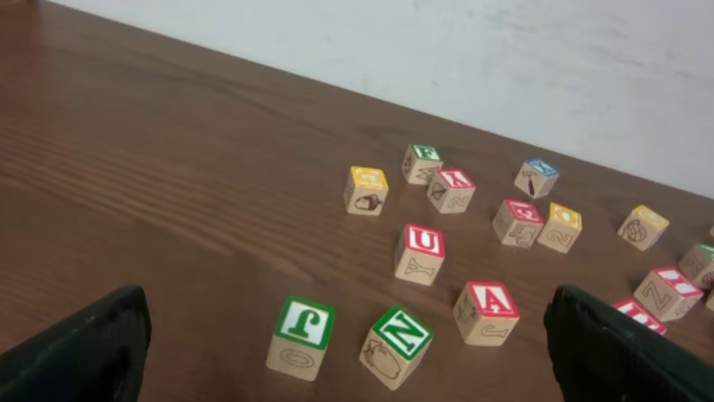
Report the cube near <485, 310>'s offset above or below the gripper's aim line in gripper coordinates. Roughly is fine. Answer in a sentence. The up/down offset of the cube near <485, 310> from the tool axis, in the gripper's frame, is 15 centimetres down.
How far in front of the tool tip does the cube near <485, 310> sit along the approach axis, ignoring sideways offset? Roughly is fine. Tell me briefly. About 15 centimetres along the axis.
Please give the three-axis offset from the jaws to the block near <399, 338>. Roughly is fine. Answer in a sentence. The block near <399, 338> is 3 centimetres right, 14 centimetres down and 12 centimetres forward.
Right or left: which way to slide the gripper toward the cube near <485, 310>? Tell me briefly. Going by the photo, right.
